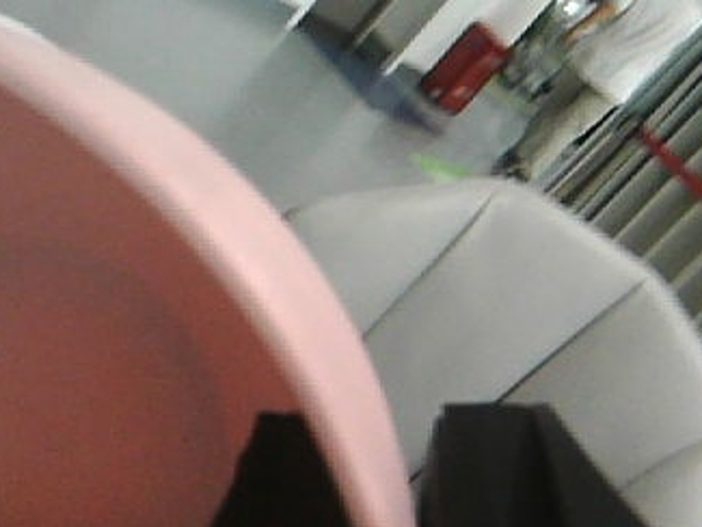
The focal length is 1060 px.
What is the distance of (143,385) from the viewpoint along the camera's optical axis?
151 mm

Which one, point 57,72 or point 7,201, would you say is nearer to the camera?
point 57,72

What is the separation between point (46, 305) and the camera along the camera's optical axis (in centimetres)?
14.9

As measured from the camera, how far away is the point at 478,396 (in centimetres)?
100.0

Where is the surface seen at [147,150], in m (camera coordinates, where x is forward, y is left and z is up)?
(0.095, 0.018, 0.010)

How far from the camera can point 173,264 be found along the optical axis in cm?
13.8

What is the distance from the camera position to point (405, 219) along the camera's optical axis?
97.8 centimetres

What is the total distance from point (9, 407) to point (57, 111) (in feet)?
0.252

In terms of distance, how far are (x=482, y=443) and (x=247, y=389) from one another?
4.3 cm

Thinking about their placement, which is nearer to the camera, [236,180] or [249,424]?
[236,180]

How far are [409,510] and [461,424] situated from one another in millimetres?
14

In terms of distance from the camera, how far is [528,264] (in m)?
0.995

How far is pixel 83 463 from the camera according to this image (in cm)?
15.7

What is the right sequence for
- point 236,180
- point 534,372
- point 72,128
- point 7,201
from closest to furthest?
point 72,128, point 236,180, point 7,201, point 534,372

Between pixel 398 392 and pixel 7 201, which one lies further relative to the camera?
pixel 398 392

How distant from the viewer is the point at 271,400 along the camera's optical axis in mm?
139

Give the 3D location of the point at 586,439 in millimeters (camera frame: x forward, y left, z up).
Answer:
(944, -208, -155)

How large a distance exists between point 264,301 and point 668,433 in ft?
2.899

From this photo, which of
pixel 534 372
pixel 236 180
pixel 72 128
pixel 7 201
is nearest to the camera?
pixel 72 128

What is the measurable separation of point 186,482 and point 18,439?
0.083 feet

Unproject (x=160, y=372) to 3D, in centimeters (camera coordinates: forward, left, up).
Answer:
(15.0, 2.6, -1.5)

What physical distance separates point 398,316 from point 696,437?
283mm

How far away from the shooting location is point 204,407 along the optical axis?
0.150 m
